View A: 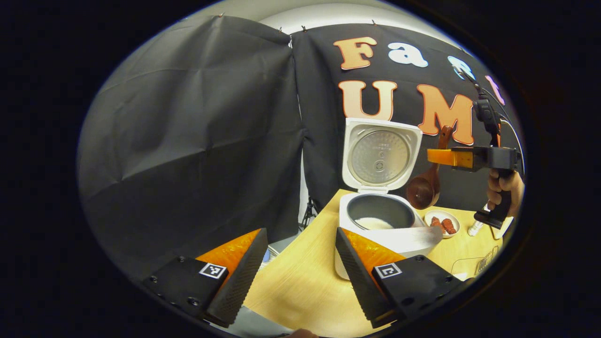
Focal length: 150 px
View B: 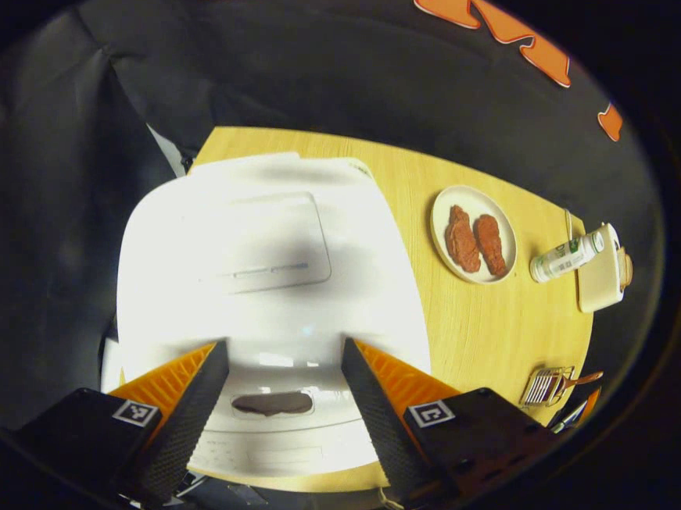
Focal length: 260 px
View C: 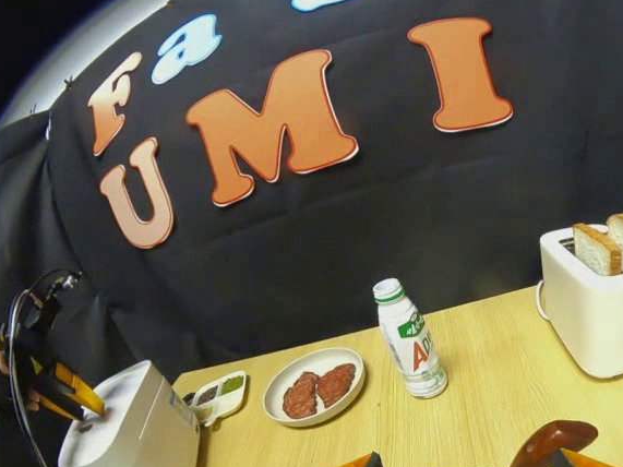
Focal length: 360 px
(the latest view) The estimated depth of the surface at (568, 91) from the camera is 0.517 m.
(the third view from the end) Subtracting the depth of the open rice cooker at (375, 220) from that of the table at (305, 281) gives -0.177 m.
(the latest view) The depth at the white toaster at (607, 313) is 0.259 m.
